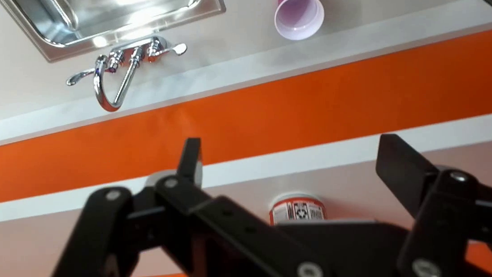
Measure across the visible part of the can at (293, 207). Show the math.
Physical size ≈ 5.2 cm
Edge pixels: (270, 210), (323, 204)
Size in the image = √((323 - 270)² + (210 - 204)²) = 53 px
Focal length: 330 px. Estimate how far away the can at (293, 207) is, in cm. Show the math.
Distance from the camera = focal length · physical size / size in the image = 330 · 5.2 / 53 = 32.4 cm
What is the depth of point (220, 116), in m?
0.71
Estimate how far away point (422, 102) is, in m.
0.57
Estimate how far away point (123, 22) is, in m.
0.80
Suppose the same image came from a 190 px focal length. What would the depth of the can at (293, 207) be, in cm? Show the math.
Distance from the camera = focal length · physical size / size in the image = 190 · 5.2 / 53 = 18.6 cm
